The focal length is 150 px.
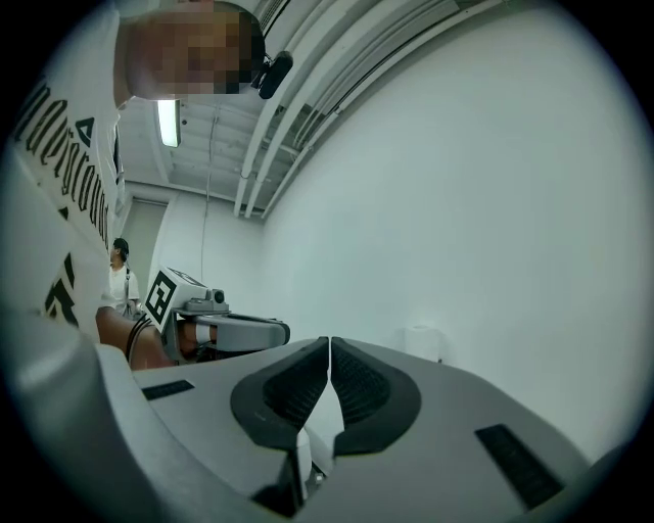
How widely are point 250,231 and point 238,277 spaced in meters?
0.83

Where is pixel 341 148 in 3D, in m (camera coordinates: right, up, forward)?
(0.089, 0.776, 0.918)

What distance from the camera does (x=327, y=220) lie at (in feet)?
3.03

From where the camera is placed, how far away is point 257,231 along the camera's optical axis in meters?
2.56

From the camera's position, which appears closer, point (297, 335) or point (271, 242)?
point (297, 335)

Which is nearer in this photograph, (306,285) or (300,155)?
(306,285)

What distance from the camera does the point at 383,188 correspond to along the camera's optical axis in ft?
1.97

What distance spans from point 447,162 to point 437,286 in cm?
40.7

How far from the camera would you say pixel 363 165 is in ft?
2.37

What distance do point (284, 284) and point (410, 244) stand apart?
113.2 centimetres

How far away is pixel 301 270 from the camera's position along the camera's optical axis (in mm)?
1101

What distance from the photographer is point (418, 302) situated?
16.71 inches

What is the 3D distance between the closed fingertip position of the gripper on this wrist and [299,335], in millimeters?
1006

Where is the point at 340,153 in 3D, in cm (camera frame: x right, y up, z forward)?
(8.1, 73.2, 91.8)

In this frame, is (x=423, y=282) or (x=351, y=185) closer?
(x=423, y=282)

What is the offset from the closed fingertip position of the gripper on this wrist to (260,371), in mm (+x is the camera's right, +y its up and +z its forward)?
(-24, 3, -48)

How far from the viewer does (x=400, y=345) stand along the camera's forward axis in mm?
438

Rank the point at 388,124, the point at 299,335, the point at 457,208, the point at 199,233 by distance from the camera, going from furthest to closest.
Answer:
the point at 199,233
the point at 299,335
the point at 388,124
the point at 457,208

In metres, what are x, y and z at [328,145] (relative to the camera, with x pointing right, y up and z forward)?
(-0.002, 0.948, 1.084)

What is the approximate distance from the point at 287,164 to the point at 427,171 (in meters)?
1.96

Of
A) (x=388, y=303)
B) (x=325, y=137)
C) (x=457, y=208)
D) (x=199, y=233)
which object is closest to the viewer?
(x=457, y=208)

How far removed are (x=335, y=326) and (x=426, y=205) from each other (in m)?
0.64

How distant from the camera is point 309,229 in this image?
110.7 cm

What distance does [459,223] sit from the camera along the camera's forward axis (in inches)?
13.99

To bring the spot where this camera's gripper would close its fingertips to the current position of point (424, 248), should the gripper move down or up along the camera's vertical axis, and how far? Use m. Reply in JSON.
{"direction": "up", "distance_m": 0.094}

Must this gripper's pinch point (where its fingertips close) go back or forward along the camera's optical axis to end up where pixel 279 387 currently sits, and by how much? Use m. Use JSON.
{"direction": "back", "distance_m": 0.048}

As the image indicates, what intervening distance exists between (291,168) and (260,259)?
62.29 inches
